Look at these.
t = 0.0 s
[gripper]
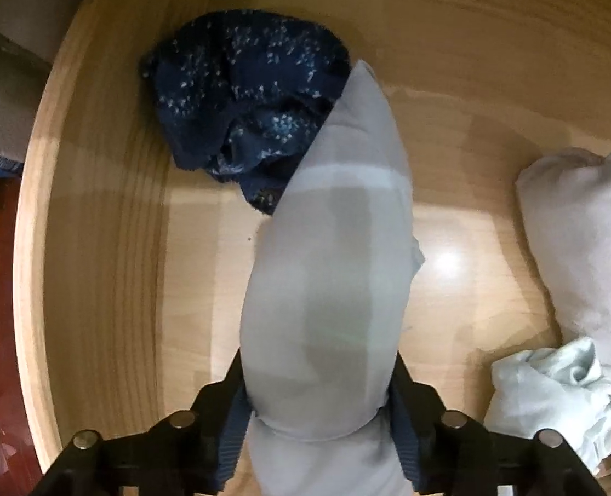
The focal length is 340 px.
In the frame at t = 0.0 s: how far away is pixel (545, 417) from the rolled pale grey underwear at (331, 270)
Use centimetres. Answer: 12.8
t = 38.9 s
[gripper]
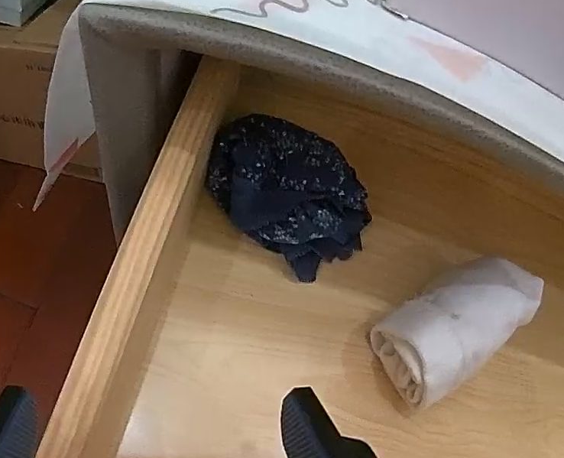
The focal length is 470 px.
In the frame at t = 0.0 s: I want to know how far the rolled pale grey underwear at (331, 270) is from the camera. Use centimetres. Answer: 9.0
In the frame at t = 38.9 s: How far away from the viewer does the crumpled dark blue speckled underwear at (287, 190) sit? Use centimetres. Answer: 24.5
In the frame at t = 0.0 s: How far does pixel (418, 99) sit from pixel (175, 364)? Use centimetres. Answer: 17.6
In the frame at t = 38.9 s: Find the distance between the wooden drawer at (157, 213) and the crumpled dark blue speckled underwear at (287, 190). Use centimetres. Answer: 8.8
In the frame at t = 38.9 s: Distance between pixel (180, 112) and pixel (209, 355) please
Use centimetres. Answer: 11.7
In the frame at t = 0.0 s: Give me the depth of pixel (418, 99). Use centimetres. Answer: 13.4
